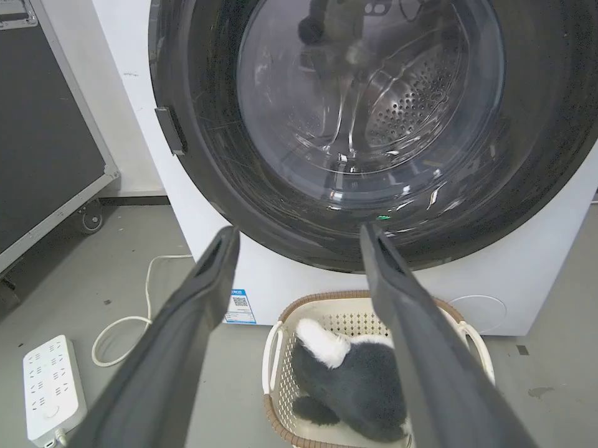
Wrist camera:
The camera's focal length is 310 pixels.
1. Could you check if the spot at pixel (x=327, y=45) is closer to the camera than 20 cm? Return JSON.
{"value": false}
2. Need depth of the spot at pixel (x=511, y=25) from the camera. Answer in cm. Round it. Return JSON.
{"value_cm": 28}
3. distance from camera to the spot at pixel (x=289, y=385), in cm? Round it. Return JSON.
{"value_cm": 51}
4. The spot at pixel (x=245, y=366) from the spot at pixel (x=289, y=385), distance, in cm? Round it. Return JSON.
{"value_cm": 14}
